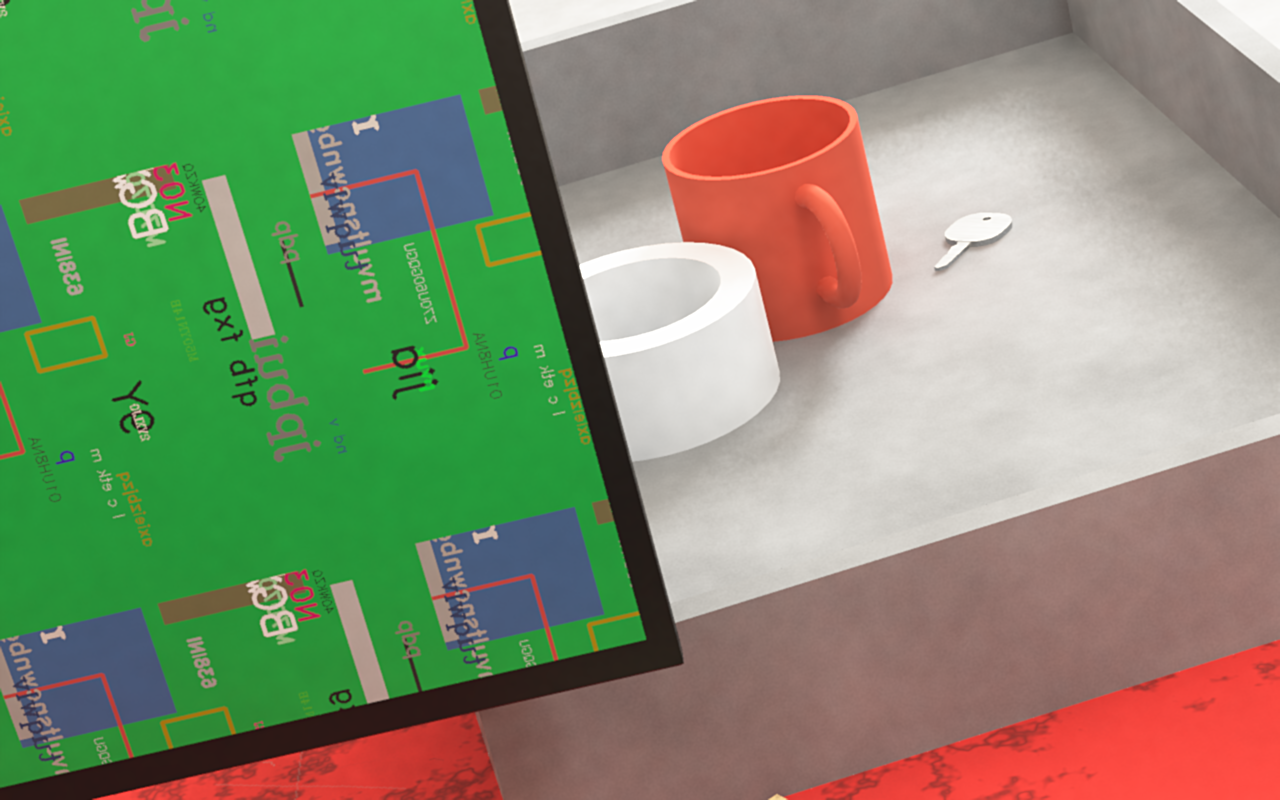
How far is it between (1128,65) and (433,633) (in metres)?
0.695

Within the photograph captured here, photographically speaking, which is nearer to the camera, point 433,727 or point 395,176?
point 395,176

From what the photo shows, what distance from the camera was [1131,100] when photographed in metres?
1.556

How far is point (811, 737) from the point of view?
109.3cm

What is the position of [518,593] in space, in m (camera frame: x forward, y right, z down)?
(0.975, -0.036, 0.057)

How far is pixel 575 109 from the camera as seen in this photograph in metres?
1.616

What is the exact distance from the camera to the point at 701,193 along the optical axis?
4.562ft

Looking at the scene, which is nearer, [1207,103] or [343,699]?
[343,699]

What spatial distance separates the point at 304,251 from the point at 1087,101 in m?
0.718

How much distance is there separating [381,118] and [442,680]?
0.584ft

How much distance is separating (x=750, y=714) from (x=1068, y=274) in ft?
1.253

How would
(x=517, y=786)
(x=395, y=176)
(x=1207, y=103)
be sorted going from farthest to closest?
(x=1207, y=103) > (x=517, y=786) > (x=395, y=176)

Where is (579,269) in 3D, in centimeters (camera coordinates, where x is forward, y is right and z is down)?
(93.5, -1.7, -3.7)

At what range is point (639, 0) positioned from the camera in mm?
4524

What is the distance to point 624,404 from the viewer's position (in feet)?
4.361

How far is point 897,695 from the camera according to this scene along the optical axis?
1093 millimetres

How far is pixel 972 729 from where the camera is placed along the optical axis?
3.622ft

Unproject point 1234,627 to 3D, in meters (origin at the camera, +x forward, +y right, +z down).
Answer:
(1.109, 0.199, 0.076)

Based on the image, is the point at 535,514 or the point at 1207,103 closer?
the point at 535,514

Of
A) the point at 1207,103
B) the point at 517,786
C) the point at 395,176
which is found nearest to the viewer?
the point at 395,176

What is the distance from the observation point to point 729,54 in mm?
1621

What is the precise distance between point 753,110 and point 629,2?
3104mm

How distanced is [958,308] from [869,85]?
0.891 ft
